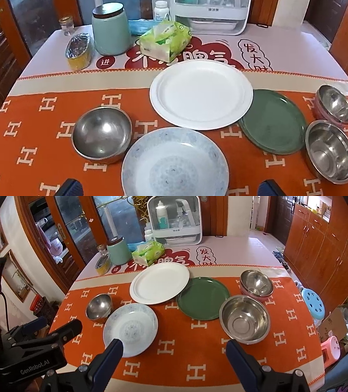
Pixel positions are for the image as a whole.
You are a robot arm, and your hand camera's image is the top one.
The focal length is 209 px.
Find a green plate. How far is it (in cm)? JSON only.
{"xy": [273, 122], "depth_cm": 42.1}
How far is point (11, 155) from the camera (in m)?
0.37
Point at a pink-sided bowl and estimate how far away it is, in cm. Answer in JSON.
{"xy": [334, 103], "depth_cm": 40.3}
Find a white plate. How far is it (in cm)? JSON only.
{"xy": [201, 94], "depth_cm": 46.9}
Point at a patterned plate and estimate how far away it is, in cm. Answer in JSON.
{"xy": [175, 175], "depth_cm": 35.2}
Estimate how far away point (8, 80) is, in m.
1.21
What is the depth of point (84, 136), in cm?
35.9
